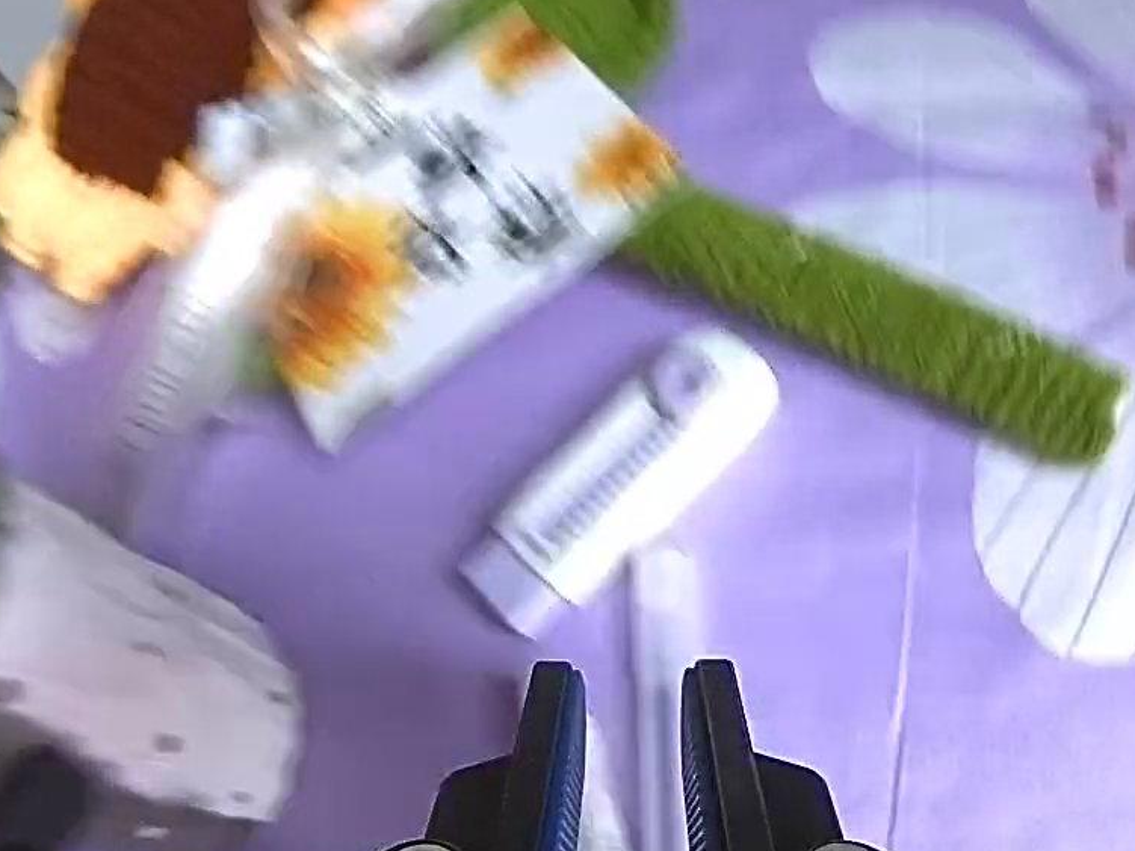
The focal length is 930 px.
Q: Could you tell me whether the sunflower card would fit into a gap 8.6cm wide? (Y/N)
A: N
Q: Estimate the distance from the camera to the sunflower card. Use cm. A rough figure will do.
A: That's 23cm.
